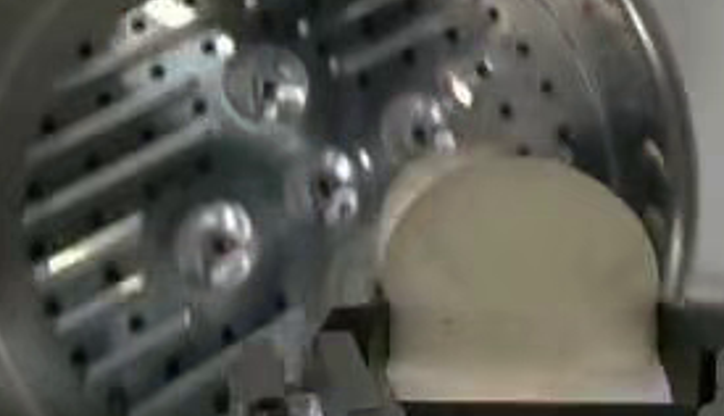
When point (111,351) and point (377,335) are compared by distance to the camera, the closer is point (377,335).
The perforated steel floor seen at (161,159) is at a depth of 39 centimeters.
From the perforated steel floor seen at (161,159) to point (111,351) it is 8 centimeters.
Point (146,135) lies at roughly 39 centimeters from the camera.
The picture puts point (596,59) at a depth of 39 centimeters.
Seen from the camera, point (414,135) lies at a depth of 40 centimeters.
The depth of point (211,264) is 39 centimeters.
